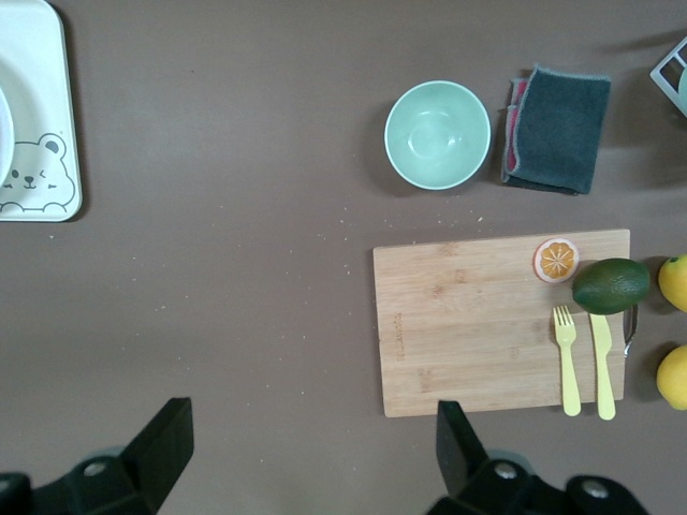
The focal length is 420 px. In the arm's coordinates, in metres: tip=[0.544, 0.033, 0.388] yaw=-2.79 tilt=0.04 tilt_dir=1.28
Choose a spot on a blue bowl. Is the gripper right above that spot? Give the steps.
Blue bowl: at (437, 133)
Going straight down, the gripper lands at: (342, 259)
Offset right in the image ≈ 0.119 m
Offset up in the image ≈ 0.158 m
Image right, in the arm's axes = (cos(yaw), sin(yaw)) = (cos(-2.79), sin(-2.79)) = (-0.939, -0.344)
Image up, in the arm's axes = (-sin(yaw), cos(yaw)) = (0.344, -0.939)
Move = offset right * image right + offset up * image up = 0.119 * (-0.939, -0.344) + 0.158 * (0.344, -0.939) = (-0.057, -0.189) m
Target = tip + move = (0.544, 0.033) + (-0.057, -0.189) = (0.487, -0.156) m
Distance to move = sqrt((-0.057)^2 + (-0.189)^2) = 0.197 m
Lined up (within 0.02 m)? 0.197 >= 0.02, so no
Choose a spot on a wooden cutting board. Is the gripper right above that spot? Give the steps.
Wooden cutting board: at (466, 324)
Going straight down, the gripper lands at: (342, 259)
Offset right in the image ≈ 0.163 m
Offset up in the image ≈ -0.087 m
Image right, in the arm's axes = (cos(yaw), sin(yaw)) = (cos(-2.79), sin(-2.79)) = (-0.939, -0.344)
Image up, in the arm's axes = (-sin(yaw), cos(yaw)) = (0.344, -0.939)
Move = offset right * image right + offset up * image up = 0.163 * (-0.939, -0.344) + (-0.087) * (0.344, -0.939) = (-0.183, 0.026) m
Target = tip + move = (0.544, 0.033) + (-0.183, 0.026) = (0.361, 0.059) m
Distance to move = sqrt((-0.183)^2 + 0.026^2) = 0.185 m
Lined up (within 0.02 m)? 0.185 >= 0.02, so no
